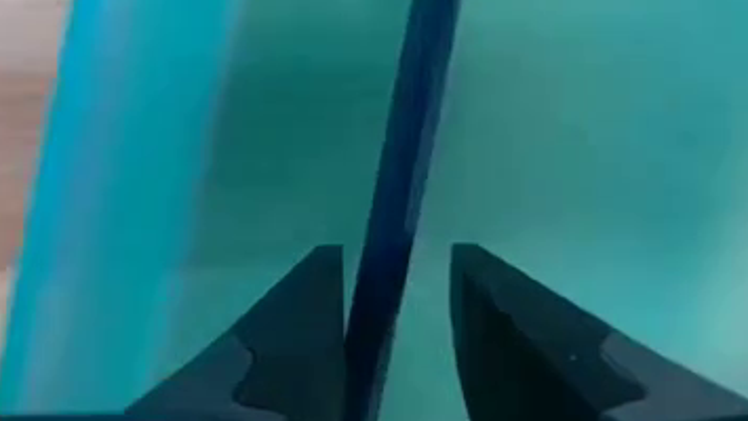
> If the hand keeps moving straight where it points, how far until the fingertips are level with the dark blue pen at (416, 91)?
15 mm more.
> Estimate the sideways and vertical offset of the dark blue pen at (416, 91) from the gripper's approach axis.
Go 2 mm to the right and 25 mm up.
